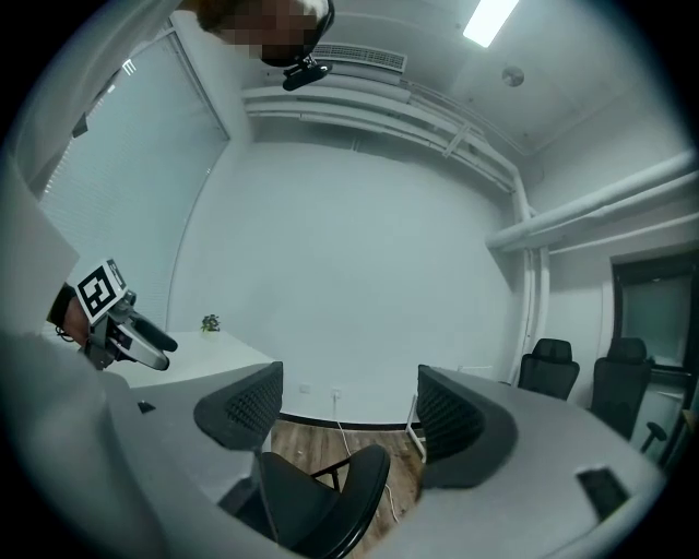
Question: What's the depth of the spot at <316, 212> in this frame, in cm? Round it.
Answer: Roughly 135 cm from the viewpoint.

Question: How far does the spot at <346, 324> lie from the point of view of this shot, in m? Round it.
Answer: The spot at <346, 324> sits about 1.30 m away.

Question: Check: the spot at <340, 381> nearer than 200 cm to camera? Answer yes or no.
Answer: Yes.

